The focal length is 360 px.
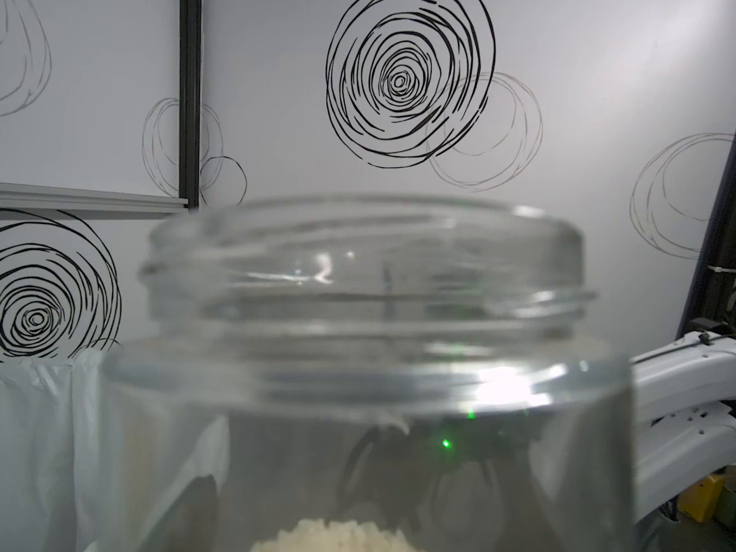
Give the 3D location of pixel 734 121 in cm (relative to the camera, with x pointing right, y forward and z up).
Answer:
(57.7, 59.0, 22.7)

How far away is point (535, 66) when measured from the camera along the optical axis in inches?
25.42

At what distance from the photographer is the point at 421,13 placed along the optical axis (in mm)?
678

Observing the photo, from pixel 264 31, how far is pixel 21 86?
0.421m

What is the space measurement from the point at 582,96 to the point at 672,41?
0.140m

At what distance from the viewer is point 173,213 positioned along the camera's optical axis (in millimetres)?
776

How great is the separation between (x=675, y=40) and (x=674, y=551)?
2.455ft

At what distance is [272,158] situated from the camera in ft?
2.547

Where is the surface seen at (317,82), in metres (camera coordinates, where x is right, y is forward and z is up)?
(-0.100, 0.735, 0.355)

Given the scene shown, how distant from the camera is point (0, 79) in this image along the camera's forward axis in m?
0.480

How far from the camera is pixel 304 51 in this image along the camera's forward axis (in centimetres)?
73.4

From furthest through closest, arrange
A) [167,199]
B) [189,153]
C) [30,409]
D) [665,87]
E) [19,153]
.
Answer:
1. [189,153]
2. [167,199]
3. [665,87]
4. [19,153]
5. [30,409]

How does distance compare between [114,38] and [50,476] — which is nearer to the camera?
[50,476]

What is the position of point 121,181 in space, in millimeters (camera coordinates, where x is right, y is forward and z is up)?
(-448, 662, 158)

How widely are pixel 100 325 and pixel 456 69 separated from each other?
78.0 cm

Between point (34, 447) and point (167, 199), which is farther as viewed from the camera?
point (167, 199)

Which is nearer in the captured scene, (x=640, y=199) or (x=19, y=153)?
(x=19, y=153)

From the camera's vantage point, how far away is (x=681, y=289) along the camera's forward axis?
0.631 meters

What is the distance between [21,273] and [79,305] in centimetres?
10.3

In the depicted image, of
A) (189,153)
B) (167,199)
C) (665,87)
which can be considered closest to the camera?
(665,87)

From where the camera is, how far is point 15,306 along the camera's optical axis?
0.520m

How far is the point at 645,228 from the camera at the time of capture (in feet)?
2.078

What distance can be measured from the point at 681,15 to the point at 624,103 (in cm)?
13.3
